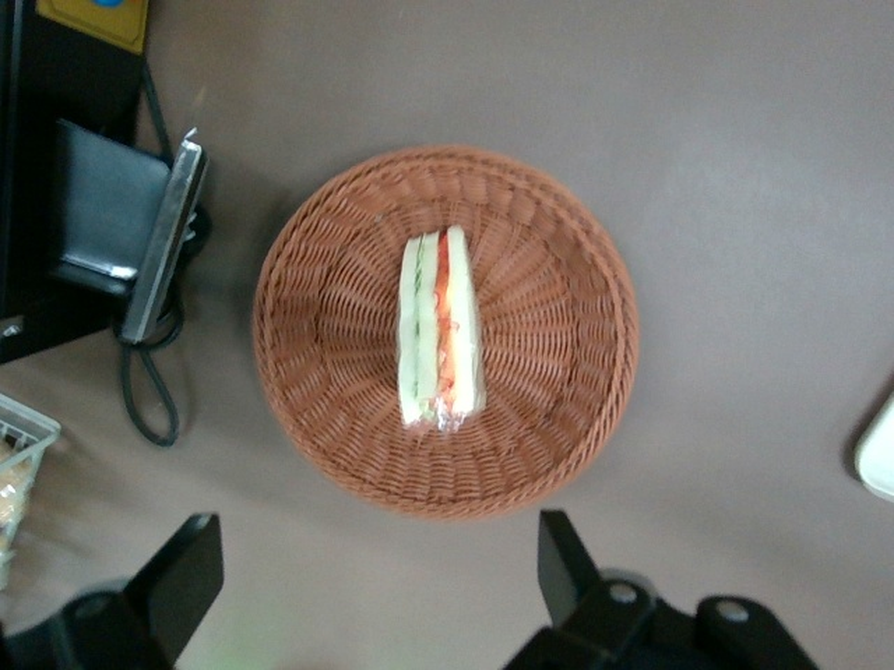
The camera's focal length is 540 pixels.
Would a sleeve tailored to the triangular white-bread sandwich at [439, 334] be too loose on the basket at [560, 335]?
No
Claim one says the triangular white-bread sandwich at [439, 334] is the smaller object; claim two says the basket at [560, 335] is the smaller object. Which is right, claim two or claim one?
Claim one
